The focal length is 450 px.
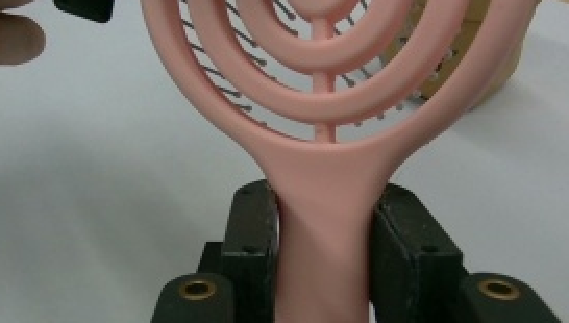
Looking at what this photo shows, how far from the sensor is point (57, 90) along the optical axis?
32.2 cm

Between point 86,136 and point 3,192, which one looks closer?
point 3,192

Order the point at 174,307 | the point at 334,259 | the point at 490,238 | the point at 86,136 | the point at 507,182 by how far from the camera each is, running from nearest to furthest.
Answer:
1. the point at 174,307
2. the point at 334,259
3. the point at 490,238
4. the point at 507,182
5. the point at 86,136

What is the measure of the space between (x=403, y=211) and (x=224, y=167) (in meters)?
0.181

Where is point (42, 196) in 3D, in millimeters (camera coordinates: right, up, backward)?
(-133, -20, -247)

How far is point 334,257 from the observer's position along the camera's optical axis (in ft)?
0.273

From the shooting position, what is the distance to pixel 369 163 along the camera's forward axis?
83 millimetres

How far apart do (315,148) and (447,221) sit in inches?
6.20

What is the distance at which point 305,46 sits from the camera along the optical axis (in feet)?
0.261

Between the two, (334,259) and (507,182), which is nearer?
(334,259)

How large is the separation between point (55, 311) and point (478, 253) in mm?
192

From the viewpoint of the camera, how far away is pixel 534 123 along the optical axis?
0.880ft

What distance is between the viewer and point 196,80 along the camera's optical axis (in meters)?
0.082

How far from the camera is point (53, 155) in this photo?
27.2 centimetres

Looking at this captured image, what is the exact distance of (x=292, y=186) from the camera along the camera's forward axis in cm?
8.6

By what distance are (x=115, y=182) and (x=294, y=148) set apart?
194 mm

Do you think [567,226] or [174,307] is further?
[567,226]

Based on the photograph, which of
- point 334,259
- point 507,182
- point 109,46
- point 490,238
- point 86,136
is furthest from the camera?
point 109,46

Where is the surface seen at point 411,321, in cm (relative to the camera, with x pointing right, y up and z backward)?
(2.0, -2.6, -7.1)

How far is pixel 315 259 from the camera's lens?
8.3 cm

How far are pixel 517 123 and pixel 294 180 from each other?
23.0 cm

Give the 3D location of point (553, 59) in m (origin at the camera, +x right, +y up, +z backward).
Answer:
(0.184, 0.070, -0.315)
